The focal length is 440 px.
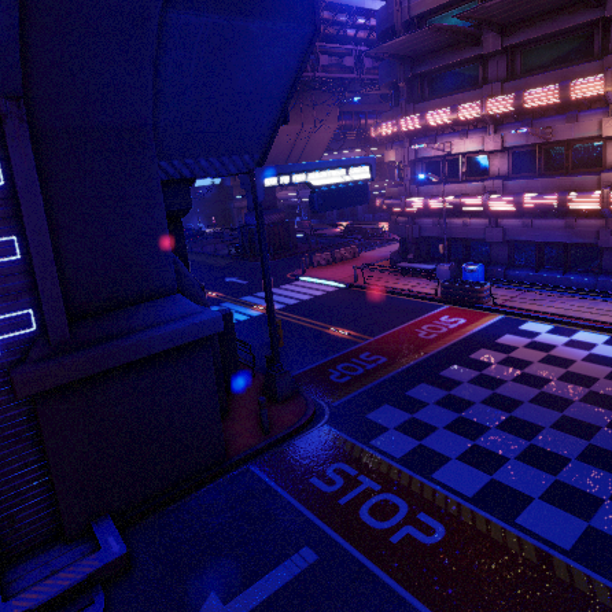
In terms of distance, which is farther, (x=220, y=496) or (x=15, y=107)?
(x=220, y=496)

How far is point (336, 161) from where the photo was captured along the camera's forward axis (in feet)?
47.5

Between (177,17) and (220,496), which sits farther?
(220,496)

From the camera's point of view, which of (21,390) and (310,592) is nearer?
(21,390)

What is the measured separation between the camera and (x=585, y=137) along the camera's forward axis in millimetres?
20184

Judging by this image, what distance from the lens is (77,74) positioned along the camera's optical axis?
24.7ft

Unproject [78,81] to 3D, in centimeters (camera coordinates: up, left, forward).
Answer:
(430, 436, 760)

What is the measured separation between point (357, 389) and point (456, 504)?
5.40m

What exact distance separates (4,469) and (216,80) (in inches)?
395

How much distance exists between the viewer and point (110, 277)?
9.08 m

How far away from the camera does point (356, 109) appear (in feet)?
138

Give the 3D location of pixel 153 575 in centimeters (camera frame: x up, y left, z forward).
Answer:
(-508, 296, 861)

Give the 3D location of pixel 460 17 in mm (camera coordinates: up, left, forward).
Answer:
(12204, -6419, 18214)

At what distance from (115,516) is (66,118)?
8485mm

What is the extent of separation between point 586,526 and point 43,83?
13137mm

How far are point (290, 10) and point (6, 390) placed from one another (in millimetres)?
10963

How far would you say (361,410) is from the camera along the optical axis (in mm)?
13768

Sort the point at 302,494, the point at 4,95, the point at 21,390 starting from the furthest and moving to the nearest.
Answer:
the point at 302,494
the point at 21,390
the point at 4,95

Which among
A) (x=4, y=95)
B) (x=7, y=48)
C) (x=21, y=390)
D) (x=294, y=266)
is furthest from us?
(x=294, y=266)

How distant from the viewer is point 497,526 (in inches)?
373

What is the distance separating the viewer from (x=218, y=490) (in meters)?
10.8

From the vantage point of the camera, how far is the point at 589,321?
61.1 ft

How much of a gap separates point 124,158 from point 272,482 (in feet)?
27.0
